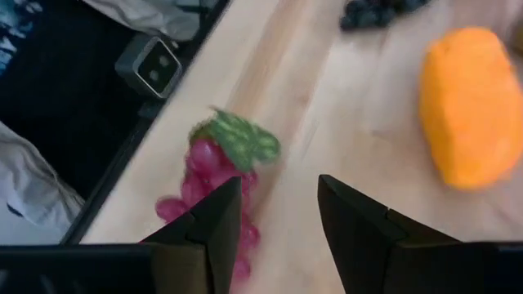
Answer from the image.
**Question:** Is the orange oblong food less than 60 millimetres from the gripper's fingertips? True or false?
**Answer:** false

